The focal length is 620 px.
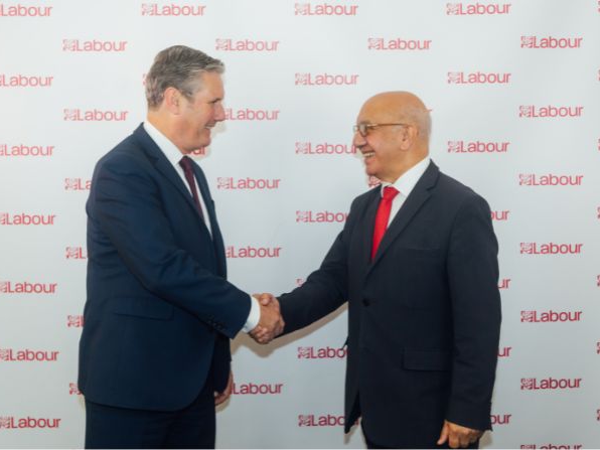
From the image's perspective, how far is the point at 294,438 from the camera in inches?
136

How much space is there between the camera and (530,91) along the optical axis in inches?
130

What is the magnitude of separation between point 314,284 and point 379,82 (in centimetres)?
117

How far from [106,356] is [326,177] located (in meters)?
1.59

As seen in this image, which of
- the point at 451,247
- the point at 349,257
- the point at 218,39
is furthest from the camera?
the point at 218,39

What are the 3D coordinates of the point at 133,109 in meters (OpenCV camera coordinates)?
(-0.88, -0.61, 3.26)

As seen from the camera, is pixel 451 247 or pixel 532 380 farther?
pixel 532 380

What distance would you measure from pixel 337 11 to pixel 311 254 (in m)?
1.29

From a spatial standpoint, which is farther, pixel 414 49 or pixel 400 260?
pixel 414 49

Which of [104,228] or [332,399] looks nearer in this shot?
[104,228]

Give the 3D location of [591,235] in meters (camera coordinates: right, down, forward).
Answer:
(1.57, 0.05, 3.36)

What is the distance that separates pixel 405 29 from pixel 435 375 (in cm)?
188

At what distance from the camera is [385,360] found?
229 centimetres

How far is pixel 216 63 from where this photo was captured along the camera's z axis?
8.23ft

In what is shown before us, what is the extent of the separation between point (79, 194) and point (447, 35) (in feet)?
6.97

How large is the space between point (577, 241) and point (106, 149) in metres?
2.56

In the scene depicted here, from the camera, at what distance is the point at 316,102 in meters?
3.30

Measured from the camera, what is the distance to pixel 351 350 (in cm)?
253

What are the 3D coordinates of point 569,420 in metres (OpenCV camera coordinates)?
(1.49, 1.08, 3.46)

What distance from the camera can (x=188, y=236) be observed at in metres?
2.33

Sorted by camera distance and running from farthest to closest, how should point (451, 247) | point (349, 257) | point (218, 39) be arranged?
point (218, 39) > point (349, 257) > point (451, 247)

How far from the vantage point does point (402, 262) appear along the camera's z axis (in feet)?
7.45

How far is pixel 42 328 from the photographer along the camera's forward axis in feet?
10.9
